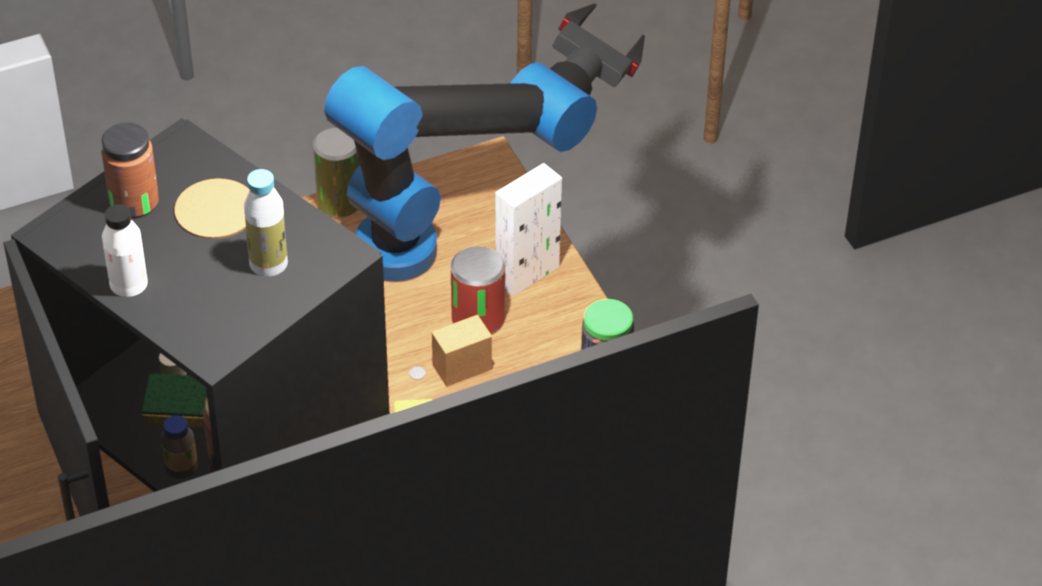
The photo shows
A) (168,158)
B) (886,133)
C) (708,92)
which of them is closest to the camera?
(168,158)

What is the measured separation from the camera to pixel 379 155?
3.307m

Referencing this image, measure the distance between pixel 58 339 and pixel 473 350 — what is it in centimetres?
54.7

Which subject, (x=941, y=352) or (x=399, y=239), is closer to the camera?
(x=399, y=239)

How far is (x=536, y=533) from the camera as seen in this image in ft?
10.358

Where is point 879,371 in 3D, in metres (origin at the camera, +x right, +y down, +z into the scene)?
(0.649, 0.142, 4.555)

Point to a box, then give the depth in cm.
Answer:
(529,227), 343.0 cm

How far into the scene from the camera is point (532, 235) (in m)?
3.446

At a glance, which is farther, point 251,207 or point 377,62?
point 377,62

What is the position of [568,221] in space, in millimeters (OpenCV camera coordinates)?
(90, -136, 4804)

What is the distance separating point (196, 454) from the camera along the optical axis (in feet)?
10.700

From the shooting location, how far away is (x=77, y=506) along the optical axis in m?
3.227

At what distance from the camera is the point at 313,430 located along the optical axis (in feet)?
10.475

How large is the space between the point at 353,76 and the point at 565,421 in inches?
23.52

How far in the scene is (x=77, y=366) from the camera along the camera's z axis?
3348mm

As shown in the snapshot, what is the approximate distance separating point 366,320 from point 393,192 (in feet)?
1.036

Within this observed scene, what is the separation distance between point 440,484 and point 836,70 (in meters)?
2.330

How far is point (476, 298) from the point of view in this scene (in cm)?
339.2
